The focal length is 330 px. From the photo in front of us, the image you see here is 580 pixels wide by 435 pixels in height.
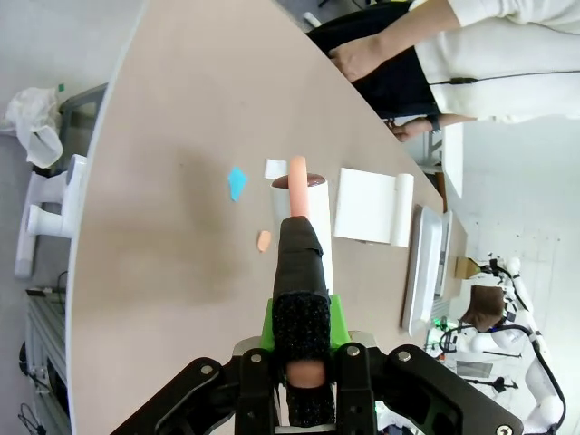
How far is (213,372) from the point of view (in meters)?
0.10

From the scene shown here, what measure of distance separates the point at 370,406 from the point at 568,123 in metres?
3.63

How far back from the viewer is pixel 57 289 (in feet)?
2.60

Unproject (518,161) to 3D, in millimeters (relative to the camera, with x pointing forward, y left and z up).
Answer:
(3221, -2656, 866)

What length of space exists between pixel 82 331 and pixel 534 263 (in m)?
4.20

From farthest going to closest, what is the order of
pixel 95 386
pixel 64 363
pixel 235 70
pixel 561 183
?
1. pixel 561 183
2. pixel 64 363
3. pixel 235 70
4. pixel 95 386

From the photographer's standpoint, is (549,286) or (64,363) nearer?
(64,363)

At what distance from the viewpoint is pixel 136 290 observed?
0.760ft

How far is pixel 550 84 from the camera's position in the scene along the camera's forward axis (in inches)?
19.92

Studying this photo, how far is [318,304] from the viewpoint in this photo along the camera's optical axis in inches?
4.27

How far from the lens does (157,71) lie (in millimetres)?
223

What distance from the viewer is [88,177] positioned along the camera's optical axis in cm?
19.1

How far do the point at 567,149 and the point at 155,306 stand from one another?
157.85 inches

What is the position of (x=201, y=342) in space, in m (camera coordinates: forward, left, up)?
(0.289, 0.089, -0.102)

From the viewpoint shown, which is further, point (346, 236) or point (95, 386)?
point (346, 236)

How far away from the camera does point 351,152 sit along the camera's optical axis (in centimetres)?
50.1

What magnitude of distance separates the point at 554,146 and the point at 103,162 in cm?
395.8

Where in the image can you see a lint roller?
[304, 213]
